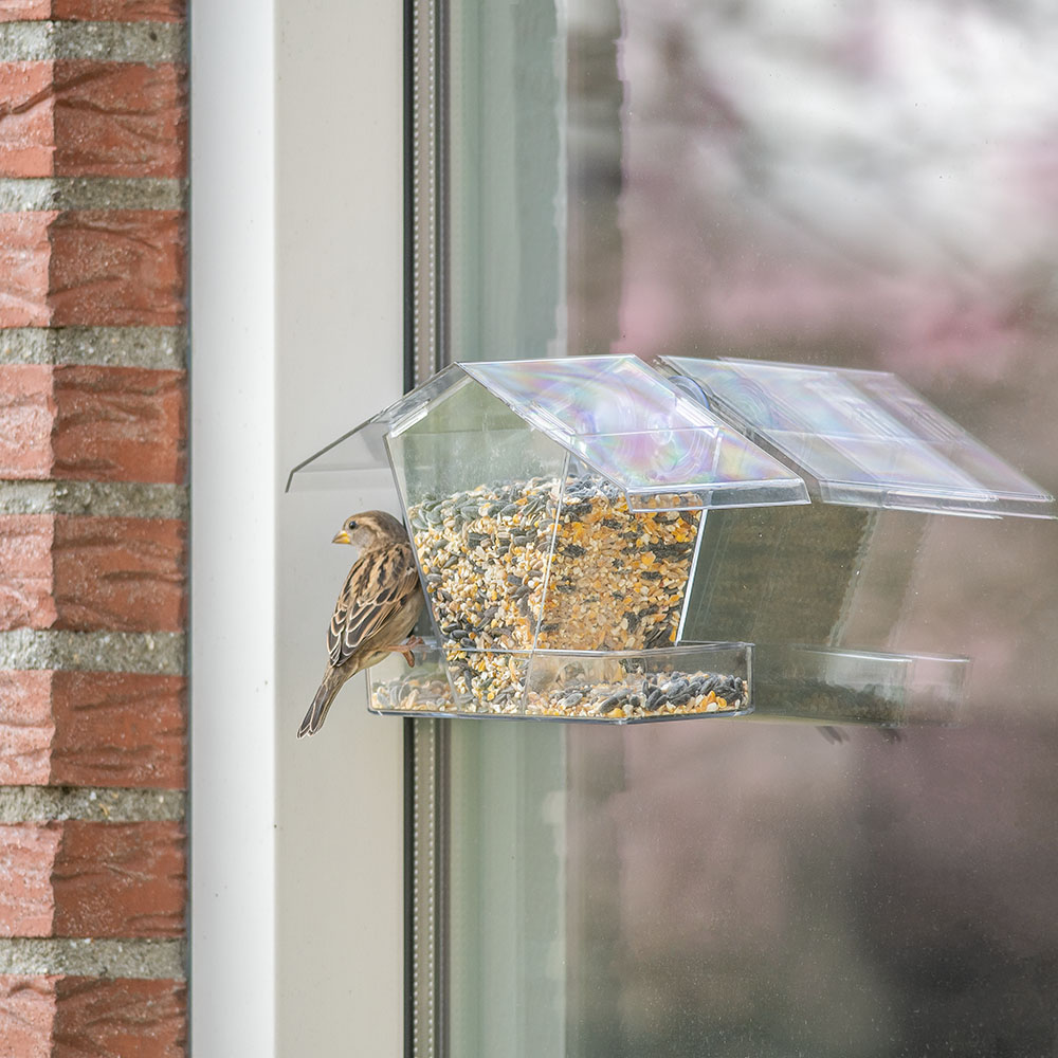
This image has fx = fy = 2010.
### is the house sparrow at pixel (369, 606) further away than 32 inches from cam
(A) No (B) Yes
B

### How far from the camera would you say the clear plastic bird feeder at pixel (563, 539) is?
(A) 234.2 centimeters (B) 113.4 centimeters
B

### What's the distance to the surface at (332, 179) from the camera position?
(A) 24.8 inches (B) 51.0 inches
B

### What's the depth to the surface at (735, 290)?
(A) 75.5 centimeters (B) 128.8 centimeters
B

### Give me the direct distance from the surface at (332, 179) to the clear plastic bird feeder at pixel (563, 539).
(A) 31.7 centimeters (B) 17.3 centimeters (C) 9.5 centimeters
A

